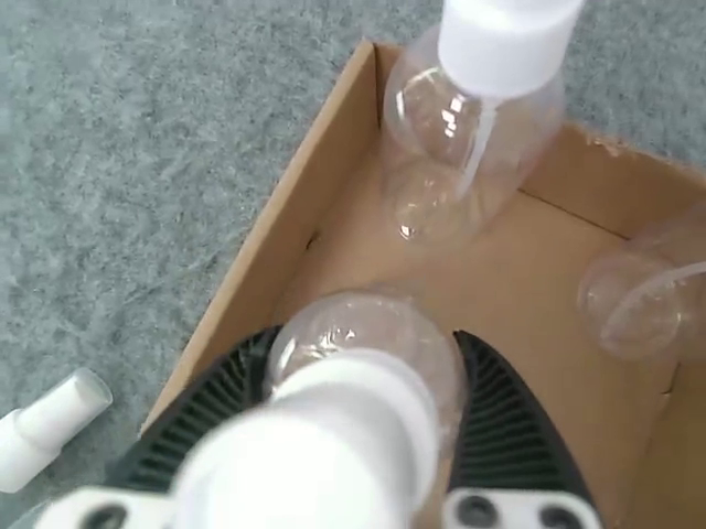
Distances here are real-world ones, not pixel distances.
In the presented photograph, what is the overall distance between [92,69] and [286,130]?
0.333 ft

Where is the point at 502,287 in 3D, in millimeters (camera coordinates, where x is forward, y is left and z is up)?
(208, -64, -11)

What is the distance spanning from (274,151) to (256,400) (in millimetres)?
146

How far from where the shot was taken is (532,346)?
7.98 inches

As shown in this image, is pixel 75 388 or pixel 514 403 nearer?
pixel 514 403

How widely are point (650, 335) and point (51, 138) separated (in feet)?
0.89

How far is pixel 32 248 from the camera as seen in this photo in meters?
0.22

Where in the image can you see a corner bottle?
(474, 132)

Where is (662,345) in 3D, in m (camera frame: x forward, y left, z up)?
(0.189, -0.119, -0.032)

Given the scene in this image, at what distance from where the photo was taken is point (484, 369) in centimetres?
11.5

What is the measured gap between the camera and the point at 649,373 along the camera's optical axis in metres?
0.20

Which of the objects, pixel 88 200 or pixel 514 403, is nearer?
pixel 514 403

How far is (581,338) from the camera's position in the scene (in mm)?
202

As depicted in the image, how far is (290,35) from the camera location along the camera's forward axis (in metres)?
0.24

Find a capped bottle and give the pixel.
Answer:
(332, 328)

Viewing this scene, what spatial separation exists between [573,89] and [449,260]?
0.339 ft

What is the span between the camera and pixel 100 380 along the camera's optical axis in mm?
208

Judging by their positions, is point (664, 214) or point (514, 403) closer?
point (514, 403)

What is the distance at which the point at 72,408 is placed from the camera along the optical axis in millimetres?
197
